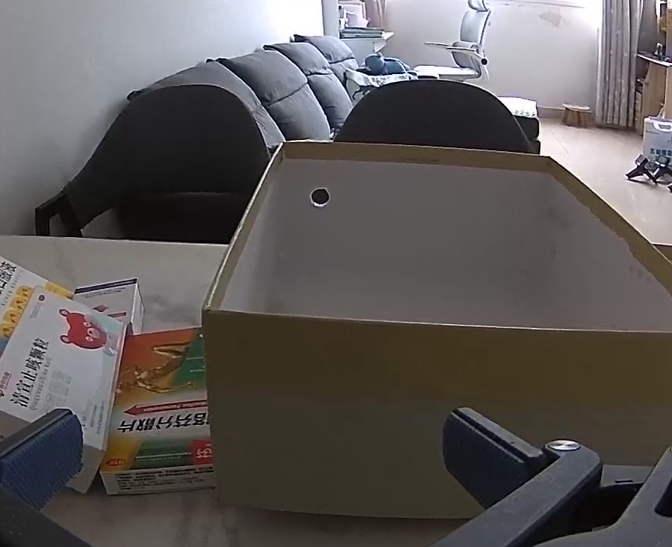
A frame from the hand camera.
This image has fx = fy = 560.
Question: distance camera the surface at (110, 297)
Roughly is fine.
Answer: 44 cm

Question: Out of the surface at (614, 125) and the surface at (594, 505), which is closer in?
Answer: the surface at (594, 505)

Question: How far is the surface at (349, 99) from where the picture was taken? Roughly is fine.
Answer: 282 cm

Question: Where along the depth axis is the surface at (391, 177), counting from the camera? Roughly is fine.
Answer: 48 cm

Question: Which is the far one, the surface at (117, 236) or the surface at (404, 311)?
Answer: the surface at (117, 236)

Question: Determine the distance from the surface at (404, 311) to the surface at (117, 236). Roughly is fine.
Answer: 112 cm

